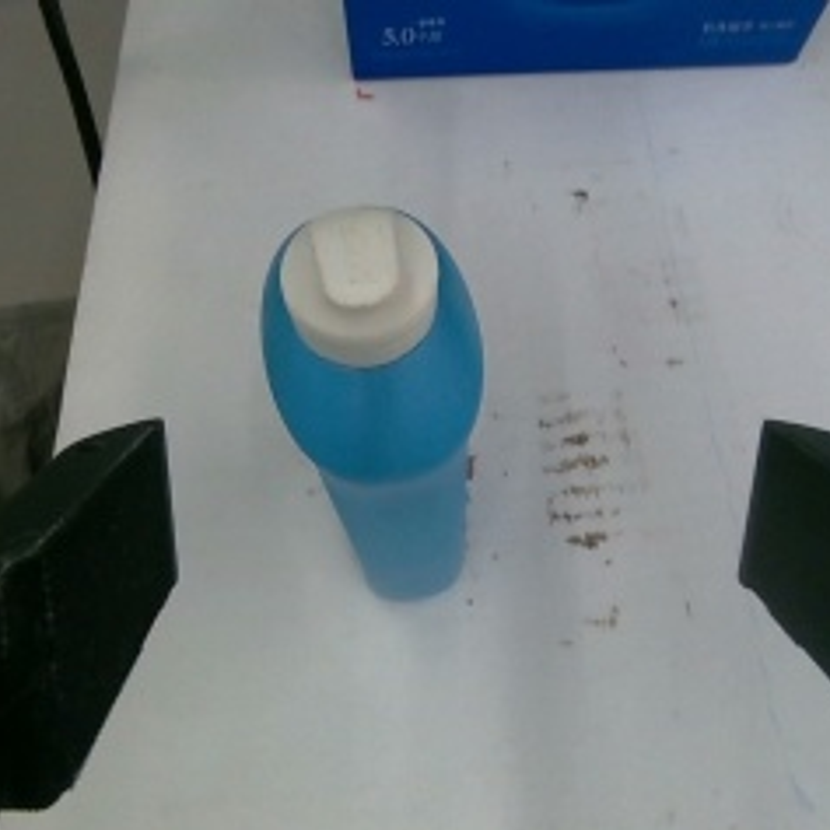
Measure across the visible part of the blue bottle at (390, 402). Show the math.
Physical size ≈ 4.5 cm
Edges: (278, 402), (478, 402)
Size in the image = 478 - 278 = 200 px
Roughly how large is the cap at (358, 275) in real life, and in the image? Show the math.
Physical size ≈ 3.1 cm
Edges: (358, 208), (358, 365)
Size in the image = 365 - 208 = 157 px
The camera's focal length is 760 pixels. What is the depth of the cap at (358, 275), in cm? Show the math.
Distance = focal length * physical size / size in the image = 760 * 3.1 / 157 = 15.0 cm
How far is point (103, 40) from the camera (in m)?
1.252
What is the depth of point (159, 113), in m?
0.426
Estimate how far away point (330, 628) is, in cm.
30.8
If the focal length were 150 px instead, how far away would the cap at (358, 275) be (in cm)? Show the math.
Distance = focal length * physical size / size in the image = 150 * 3.1 / 157 = 3.0 cm
